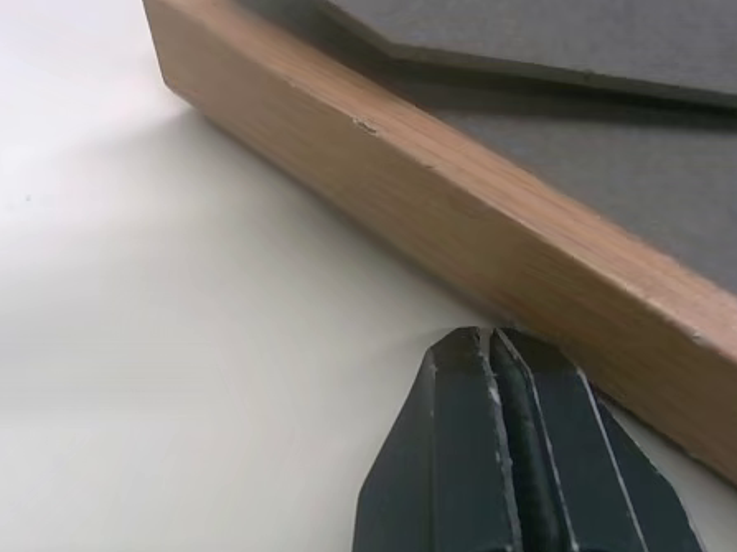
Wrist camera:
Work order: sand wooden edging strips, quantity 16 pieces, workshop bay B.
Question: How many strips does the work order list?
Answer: The work order lists 16 pieces.

Question: What's the camera's distance to the point located at <581, 4>? Roughly is fine.
Answer: about 11 cm

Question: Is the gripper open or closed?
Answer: Closed, or very nearly

Question: Is it more than 4.6 cm from the camera to point <553, 2>? Reply YES or NO.
Answer: YES

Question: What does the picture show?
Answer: A dark gripper is next to a wooden bar with grey panels behind it, on a pale surface.

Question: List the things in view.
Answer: A wooden bar, grey panels, a dark gripper and a pale surface.

